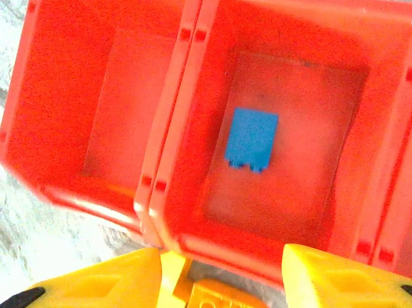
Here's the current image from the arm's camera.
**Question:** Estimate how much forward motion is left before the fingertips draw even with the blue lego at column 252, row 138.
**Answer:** 10.6 centimetres more.

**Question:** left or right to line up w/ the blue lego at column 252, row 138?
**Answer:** Right, judging by the image.

